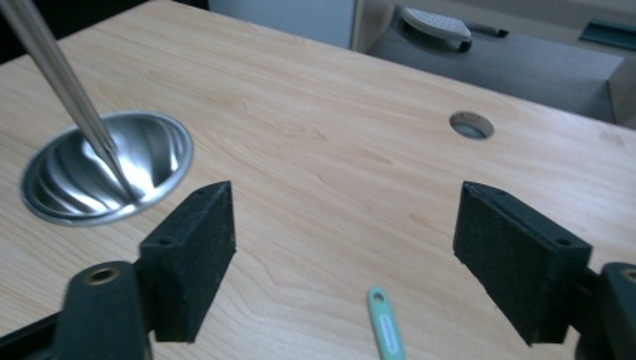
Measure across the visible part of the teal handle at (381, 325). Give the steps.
Physical size ≈ 1.6 cm
Edges: (372, 328), (395, 321)
Size in pixels = √((395 - 372)² + (328 - 321)²) = 24 px
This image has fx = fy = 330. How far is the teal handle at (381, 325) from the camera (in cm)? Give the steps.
Distance from the camera = focal length · physical size / size in pixels = 330 · 1.6 / 24 = 22.0 cm
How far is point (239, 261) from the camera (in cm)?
24.8
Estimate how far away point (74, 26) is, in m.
1.331
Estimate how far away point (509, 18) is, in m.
1.144
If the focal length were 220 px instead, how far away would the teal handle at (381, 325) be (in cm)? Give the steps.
Distance from the camera = focal length · physical size / size in pixels = 220 · 1.6 / 24 = 14.7 cm
